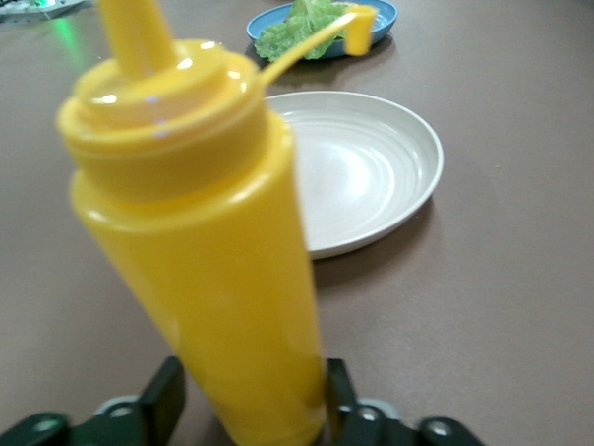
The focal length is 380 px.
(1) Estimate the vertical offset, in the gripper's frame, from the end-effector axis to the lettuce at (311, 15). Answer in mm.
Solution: You'd move 287 mm up.
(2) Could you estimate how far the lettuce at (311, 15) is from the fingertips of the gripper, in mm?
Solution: Around 429 mm to the lettuce at (311, 15).
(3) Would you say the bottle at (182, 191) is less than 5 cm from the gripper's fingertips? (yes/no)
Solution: No
